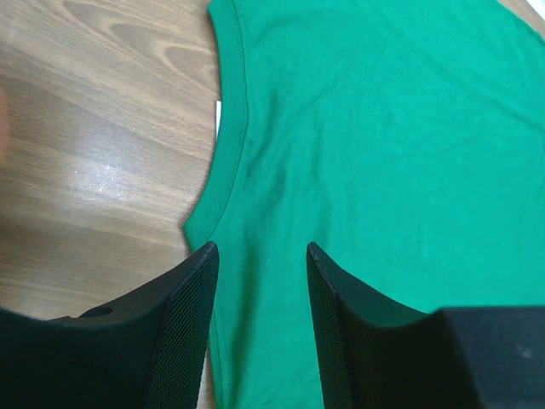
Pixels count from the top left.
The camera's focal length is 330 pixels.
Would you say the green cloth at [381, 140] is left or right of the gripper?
right
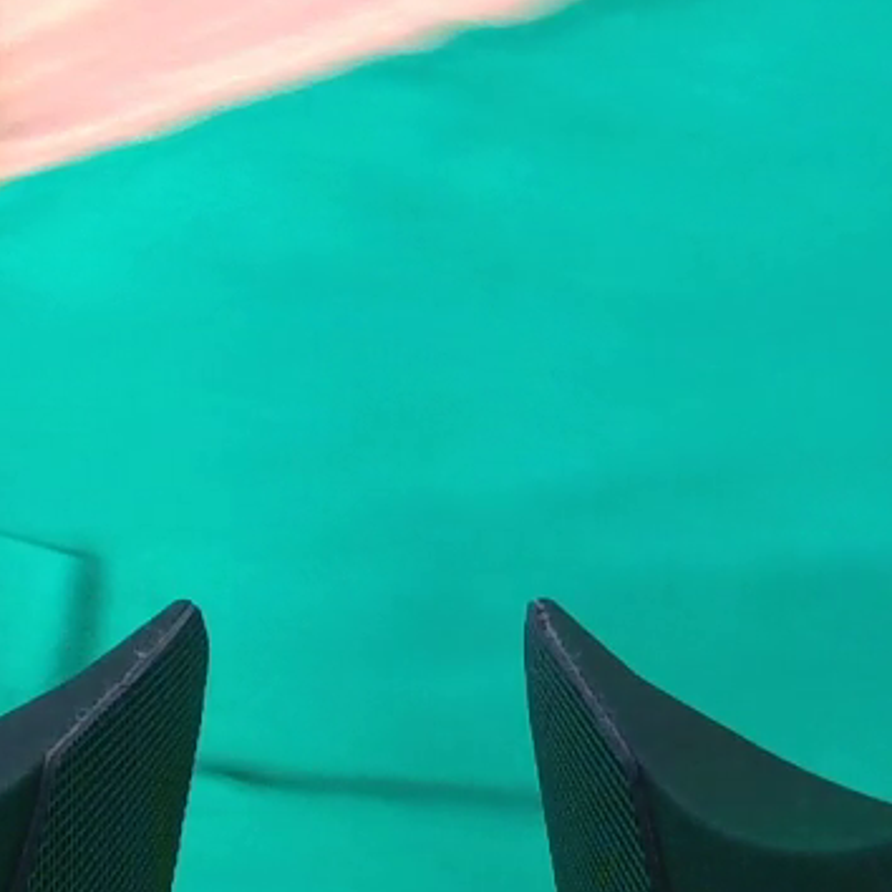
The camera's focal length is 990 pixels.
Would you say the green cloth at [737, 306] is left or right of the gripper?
right
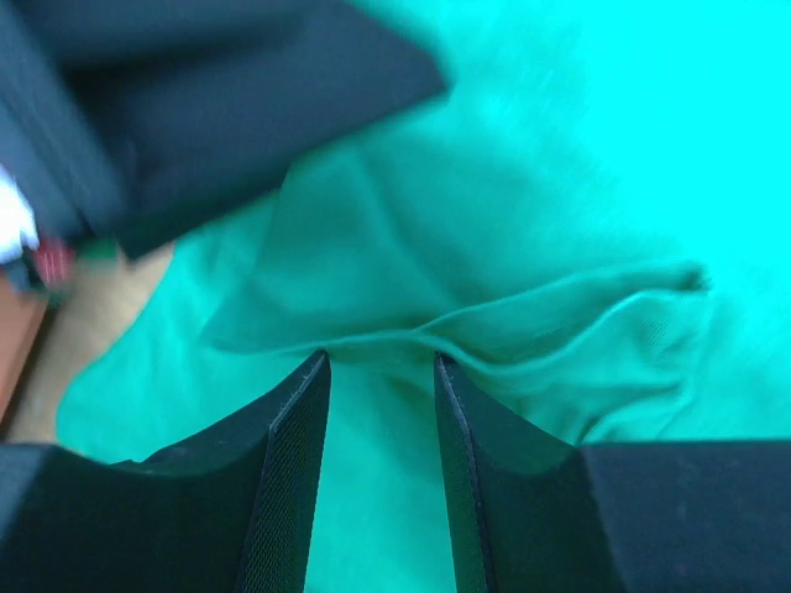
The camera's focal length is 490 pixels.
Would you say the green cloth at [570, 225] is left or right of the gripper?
right
